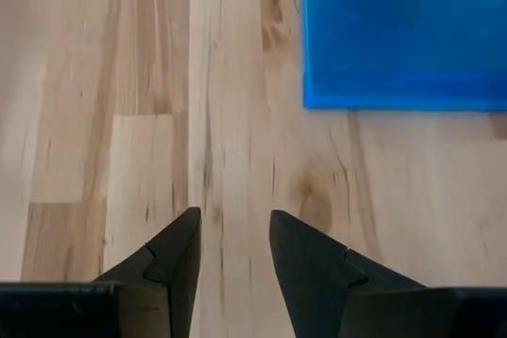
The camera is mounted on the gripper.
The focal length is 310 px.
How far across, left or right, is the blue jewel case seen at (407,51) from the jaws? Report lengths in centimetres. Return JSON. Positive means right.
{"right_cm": 10}
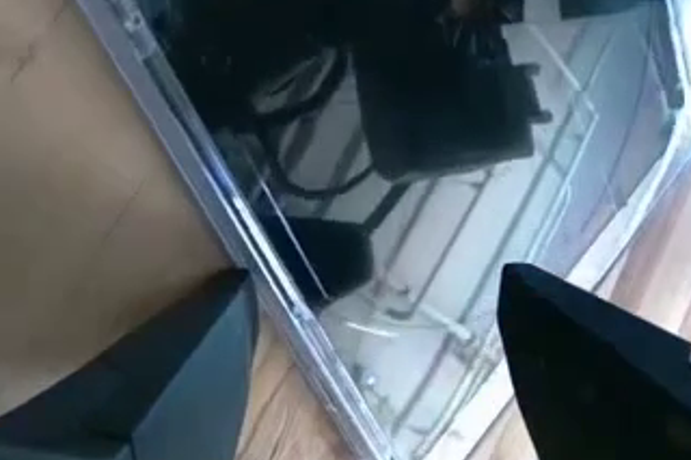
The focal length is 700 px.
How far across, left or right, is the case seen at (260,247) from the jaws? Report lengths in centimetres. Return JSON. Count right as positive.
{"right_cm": -2}
